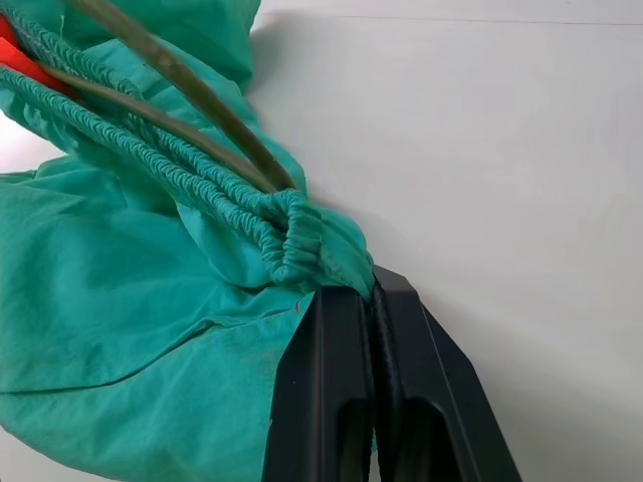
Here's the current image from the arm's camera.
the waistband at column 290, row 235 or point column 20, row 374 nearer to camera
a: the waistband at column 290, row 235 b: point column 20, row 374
a
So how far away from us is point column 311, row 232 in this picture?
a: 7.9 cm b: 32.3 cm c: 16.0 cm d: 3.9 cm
a
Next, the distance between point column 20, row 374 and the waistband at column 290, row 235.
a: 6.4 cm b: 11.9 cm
b
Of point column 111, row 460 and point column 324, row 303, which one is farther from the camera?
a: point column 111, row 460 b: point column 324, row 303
a
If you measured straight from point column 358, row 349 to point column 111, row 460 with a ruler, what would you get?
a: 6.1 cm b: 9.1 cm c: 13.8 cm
b
